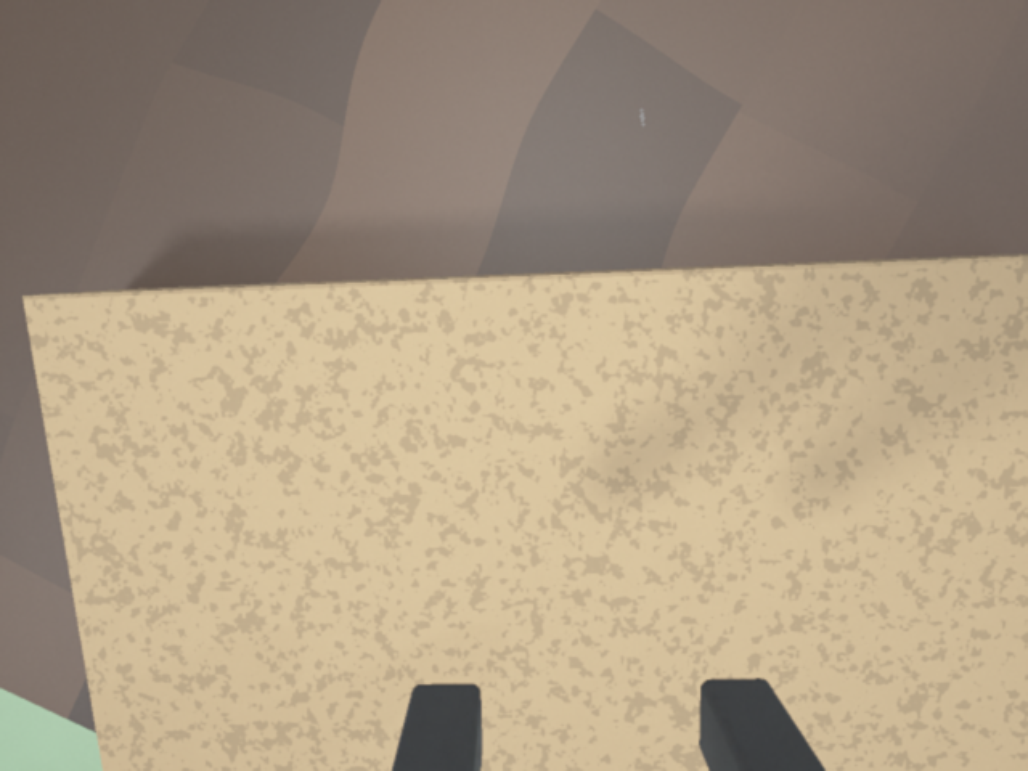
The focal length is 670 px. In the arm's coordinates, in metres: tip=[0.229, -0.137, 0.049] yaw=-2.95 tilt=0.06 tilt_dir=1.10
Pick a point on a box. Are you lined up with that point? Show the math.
Box: pixel (548, 511)
Spot straight below the gripper: (572, 563)
Gap right in the image ~ -0.005 m
Gap up in the image ~ 0.012 m
Image right, in the arm's axes = (cos(yaw), sin(yaw)) = (cos(-2.95), sin(-2.95)) = (-0.982, -0.190)
Image up, in the arm's axes = (-sin(yaw), cos(yaw)) = (0.190, -0.982)
Move = gap right * image right + gap up * image up = -0.005 * (-0.982, -0.190) + 0.012 * (0.190, -0.982) = (0.007, -0.011) m
New position = tip + move = (0.229, -0.137) + (0.007, -0.011) = (0.236, -0.148) m
Length of the move = sqrt(0.007**2 + (-0.011)**2) = 0.013 m
Lined up (within 0.02 m)? 0.013 < 0.02, so yes
